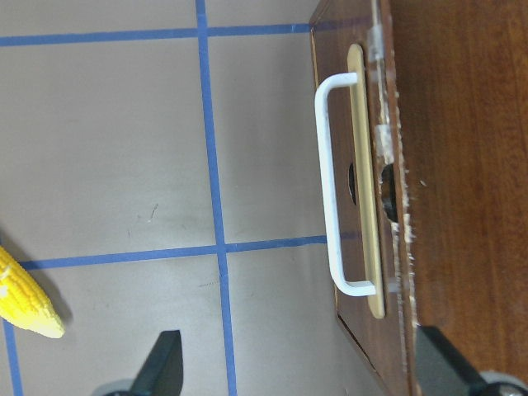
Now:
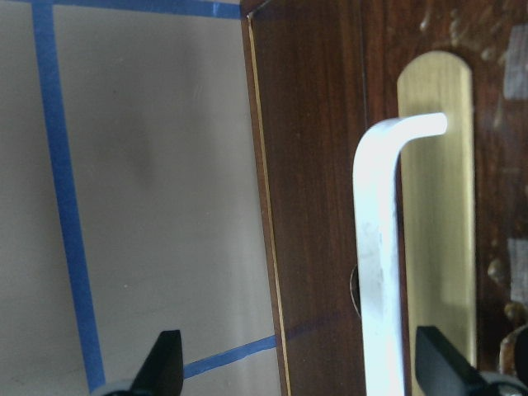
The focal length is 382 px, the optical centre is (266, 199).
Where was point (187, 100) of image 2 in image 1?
[275, 82]
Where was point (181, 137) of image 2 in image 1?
[270, 104]
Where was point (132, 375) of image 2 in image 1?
[238, 238]
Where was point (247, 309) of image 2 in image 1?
[308, 214]
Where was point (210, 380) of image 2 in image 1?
[283, 253]
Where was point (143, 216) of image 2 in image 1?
[247, 148]
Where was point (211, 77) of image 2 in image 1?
[290, 69]
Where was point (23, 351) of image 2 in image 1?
[186, 212]
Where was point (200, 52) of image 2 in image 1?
[283, 54]
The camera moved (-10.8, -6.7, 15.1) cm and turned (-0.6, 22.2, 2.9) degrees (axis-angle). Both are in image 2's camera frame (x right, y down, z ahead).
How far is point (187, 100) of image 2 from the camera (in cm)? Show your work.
In image 1: (275, 82)
Lens distortion: small
Corrected for the turn = (275, 82) rotated by (0.6, -22.2, -2.9) degrees = (114, 72)
Parallax in x = 114 - 187 = -73 px
Pixels from centre = 114 - 266 = -152 px
Depth = (focal length · move right - pixels from centre · move ahead) / parallax = (382 · (-10.8) - (-152) · 15.1) / (-73) = (-4125.6 - (-2295.2)) / (-73) = -1830.4 / (-73) = 25.1 cm
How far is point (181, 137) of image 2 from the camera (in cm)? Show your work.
In image 1: (270, 104)
Lens distortion: small
Corrected for the turn = (270, 104) rotated by (0.6, -22.2, -2.9) degrees = (109, 96)
Parallax in x = 109 - 181 = -72 px
Pixels from centre = 109 - 266 = -157 px
Depth = (focal length · move right - pixels from centre · move ahead) / parallax = (382 · (-10.8) - (-157) · 15.1) / (-72) = (-4125.6 - (-2370.7)) / (-72) = -1754.9 / (-72) = 24.4 cm
